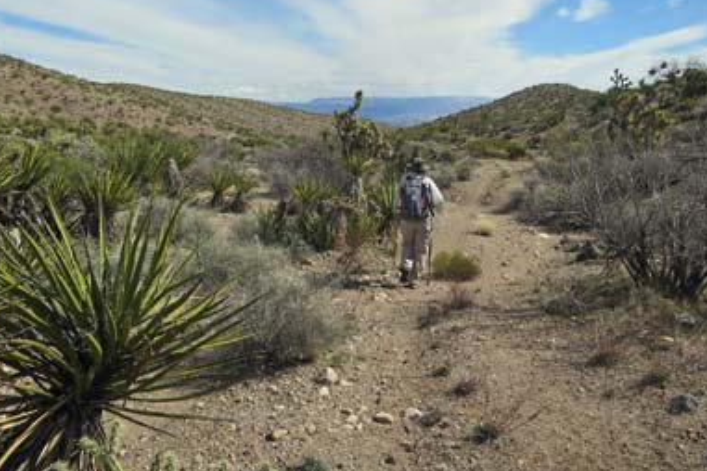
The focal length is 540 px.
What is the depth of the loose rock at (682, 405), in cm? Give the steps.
Opposite edges: (667, 405), (698, 405)
Actual size ≈ 24.4 cm
Size in pixels = 698 - 667 = 31 px
Distance from the camera = focal length * actual size / size in pixels = 540 * 24.4 / 31 = 425.0 cm
